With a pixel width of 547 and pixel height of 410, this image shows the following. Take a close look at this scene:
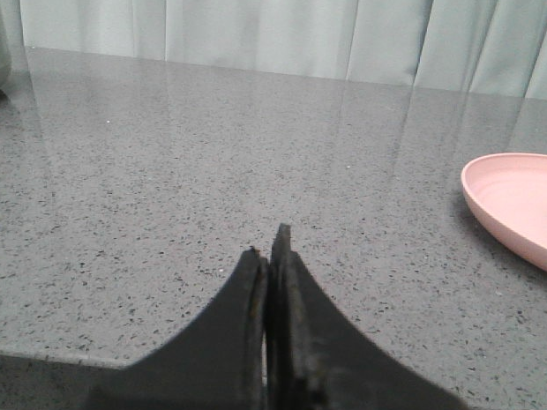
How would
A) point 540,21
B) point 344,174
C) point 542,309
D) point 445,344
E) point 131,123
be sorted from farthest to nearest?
point 540,21
point 131,123
point 344,174
point 542,309
point 445,344

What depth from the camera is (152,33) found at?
72.9 centimetres

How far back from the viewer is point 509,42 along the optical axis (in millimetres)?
701

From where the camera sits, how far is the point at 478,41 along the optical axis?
0.699 metres

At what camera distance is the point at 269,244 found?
0.901ft

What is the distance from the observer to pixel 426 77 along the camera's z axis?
72.9 cm

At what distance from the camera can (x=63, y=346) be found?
19.3 centimetres

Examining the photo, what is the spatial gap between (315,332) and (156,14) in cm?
74.9

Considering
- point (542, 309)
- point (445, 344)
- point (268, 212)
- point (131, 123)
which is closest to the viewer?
point (445, 344)

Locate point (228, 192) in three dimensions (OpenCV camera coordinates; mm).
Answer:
(-35, -10, 332)

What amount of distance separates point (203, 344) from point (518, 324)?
0.213m

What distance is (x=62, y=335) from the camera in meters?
0.199

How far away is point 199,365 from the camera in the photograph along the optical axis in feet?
0.213

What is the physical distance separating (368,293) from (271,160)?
18.6 cm

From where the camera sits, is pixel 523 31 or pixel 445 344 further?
pixel 523 31

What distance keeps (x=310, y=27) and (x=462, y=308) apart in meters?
0.589

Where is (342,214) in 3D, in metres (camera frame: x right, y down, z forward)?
(0.051, 0.007, 0.316)

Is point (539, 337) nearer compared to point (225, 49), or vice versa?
point (539, 337)

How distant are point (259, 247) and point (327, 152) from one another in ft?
0.612

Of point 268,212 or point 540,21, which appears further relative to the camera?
point 540,21

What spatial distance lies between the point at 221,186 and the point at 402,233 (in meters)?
0.141

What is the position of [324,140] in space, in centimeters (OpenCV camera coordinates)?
(5.4, -6.8, 45.6)

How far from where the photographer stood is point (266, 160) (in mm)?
395
